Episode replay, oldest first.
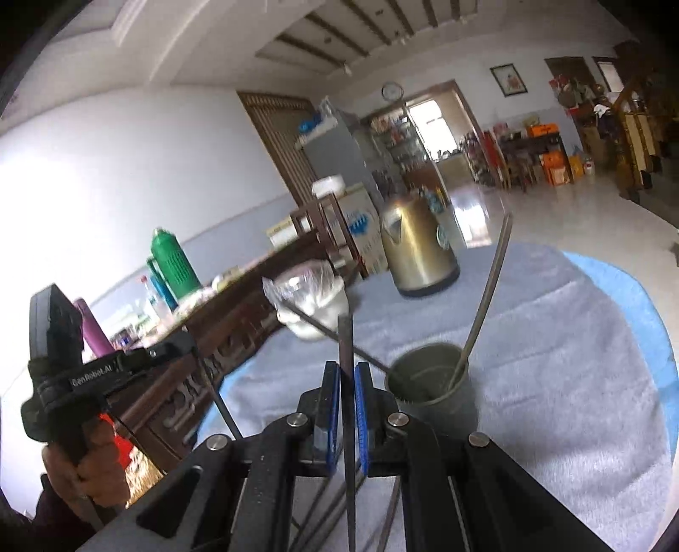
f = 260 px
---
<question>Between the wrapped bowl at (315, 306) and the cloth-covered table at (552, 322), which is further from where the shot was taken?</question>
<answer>wrapped bowl</answer>
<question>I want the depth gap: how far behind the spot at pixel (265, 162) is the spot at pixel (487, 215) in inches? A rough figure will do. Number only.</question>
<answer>15</answer>
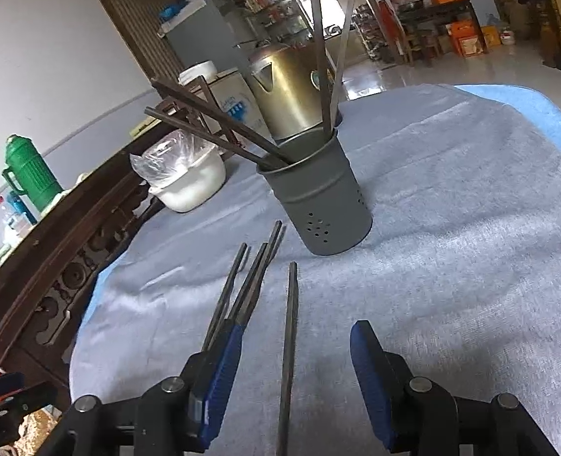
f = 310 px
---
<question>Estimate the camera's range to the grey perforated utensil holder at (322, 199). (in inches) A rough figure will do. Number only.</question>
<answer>10</answer>
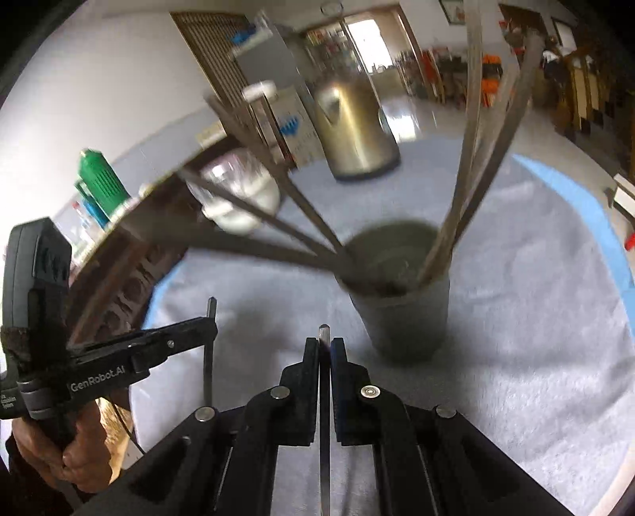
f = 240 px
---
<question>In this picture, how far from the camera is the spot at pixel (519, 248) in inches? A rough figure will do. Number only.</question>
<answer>8</answer>
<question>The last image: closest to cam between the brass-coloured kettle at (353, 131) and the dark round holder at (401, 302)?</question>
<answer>dark round holder</answer>
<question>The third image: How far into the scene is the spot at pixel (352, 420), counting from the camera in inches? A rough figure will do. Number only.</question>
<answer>3</answer>
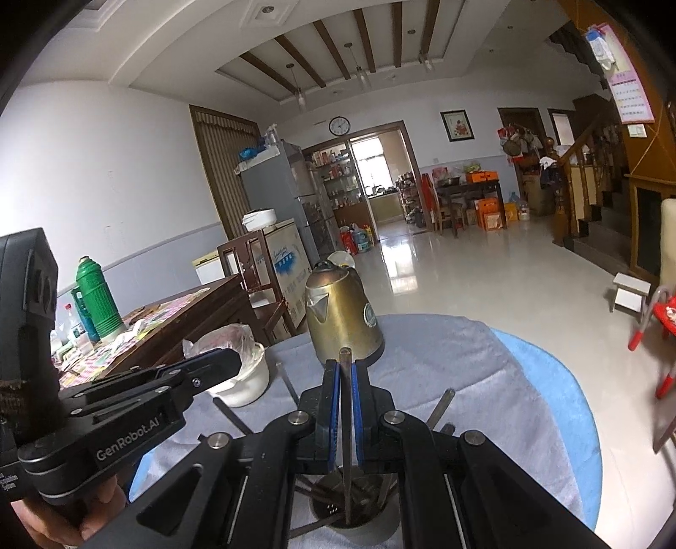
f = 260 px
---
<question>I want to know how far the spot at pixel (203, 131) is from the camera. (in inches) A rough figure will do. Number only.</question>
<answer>84</answer>
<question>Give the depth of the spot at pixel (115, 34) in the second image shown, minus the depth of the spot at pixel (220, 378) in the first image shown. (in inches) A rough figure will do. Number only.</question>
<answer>55</answer>
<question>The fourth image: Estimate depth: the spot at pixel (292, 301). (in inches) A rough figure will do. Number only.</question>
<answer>86</answer>
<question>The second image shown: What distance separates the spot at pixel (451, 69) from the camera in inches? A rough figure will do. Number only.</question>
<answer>101</answer>
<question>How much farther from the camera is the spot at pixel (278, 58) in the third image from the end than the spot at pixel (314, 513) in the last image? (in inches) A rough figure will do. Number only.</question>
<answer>13</answer>
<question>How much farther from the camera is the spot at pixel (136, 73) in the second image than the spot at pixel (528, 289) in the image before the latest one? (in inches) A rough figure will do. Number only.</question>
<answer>79</answer>
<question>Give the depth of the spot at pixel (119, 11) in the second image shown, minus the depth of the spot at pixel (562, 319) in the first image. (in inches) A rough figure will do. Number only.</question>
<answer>70</answer>
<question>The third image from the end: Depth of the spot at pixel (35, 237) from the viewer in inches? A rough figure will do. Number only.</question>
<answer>19</answer>
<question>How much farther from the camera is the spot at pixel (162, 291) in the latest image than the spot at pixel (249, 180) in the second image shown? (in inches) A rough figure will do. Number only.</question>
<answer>39</answer>
